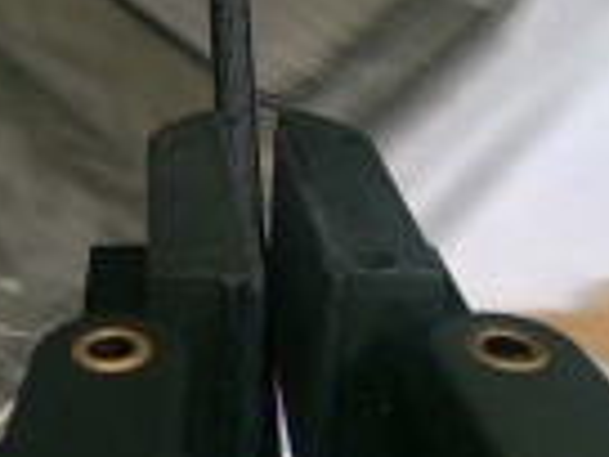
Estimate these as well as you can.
Query: What distance separates the spot at pixel column 347, row 284 from the camera?
(A) 5.7 in
(B) 3.1 in
(C) 10.3 in
Result: B
Query: Could you estimate how far the spot at pixel column 369, row 185 is from the camera?
(A) 3.7 in
(B) 0.7 in
(C) 2.1 in
(D) 1.2 in
Result: A
Query: Which has the lower depth value, the spot at pixel column 593, row 221 or the spot at pixel column 320, row 454?
(A) the spot at pixel column 320, row 454
(B) the spot at pixel column 593, row 221
Result: A
Query: Is the spot at pixel column 208, row 342 nearer to the camera than the spot at pixel column 526, row 244, or the other way round?
(A) the spot at pixel column 526, row 244
(B) the spot at pixel column 208, row 342
Result: B
Query: Work out how far the spot at pixel column 526, row 244 is from the spot at pixel column 347, row 284.
(A) 13.1 in
(B) 8.3 in
Result: B
Query: So how far is the spot at pixel column 369, row 185 from the spot at pixel column 208, row 342?
(A) 1.9 in
(B) 0.9 in
Result: B
Query: In this picture, how far from the camera is the spot at pixel column 105, row 24?
(A) 7.9 in
(B) 4.3 in
Result: A
Query: From the spot at pixel column 105, row 24, how far is the spot at pixel column 320, row 454?
(A) 2.6 in
(B) 5.5 in
(C) 1.2 in
Result: B
